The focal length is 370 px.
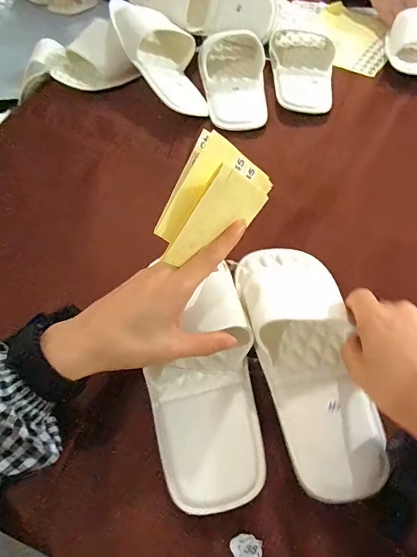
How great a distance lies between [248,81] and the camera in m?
0.571

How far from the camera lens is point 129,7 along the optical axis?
547 mm

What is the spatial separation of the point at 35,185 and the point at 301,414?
525mm

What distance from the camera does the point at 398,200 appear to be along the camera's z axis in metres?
0.466

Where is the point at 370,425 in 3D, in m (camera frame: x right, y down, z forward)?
(0.131, 0.119, 0.289)

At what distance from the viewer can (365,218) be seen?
45.9 centimetres

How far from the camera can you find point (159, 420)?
31.1cm

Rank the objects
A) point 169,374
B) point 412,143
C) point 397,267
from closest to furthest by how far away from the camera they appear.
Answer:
point 169,374, point 397,267, point 412,143

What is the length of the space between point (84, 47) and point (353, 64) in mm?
410

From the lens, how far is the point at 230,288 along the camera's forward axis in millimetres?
352

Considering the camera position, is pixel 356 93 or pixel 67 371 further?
pixel 356 93

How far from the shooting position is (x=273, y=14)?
60.4cm

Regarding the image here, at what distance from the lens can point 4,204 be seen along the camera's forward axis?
58.4 cm

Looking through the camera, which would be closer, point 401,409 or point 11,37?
point 401,409

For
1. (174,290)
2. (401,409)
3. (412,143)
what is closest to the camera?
(401,409)

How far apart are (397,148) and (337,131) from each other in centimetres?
8.5

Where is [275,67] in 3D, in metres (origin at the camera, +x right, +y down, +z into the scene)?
(0.104, -0.322, 0.582)

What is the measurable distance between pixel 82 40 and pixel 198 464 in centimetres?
59.3

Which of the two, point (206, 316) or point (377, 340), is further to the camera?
point (206, 316)

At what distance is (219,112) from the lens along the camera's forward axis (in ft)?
1.765

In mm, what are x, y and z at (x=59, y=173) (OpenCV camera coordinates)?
(-233, -164, 610)

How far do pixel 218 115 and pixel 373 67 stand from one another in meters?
0.275

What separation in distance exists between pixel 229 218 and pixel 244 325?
0.297ft
